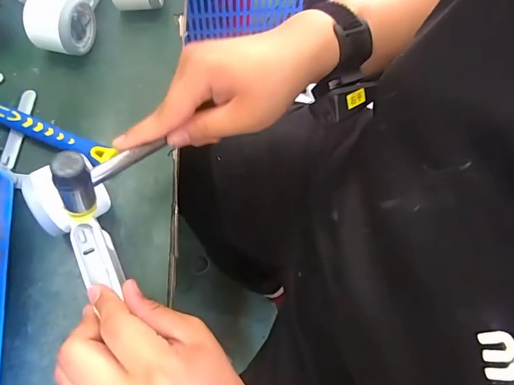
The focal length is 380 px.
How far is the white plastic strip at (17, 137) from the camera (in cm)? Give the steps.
Edges: (31, 90), (5, 167)
Physical span: about 8.5 cm
Apparent span = sqrt((31 - 5)^2 + (167 - 90)^2) = 81 px
Distance = focal length * physical span / apparent span = 380 * 8.5 / 81 = 39.9 cm
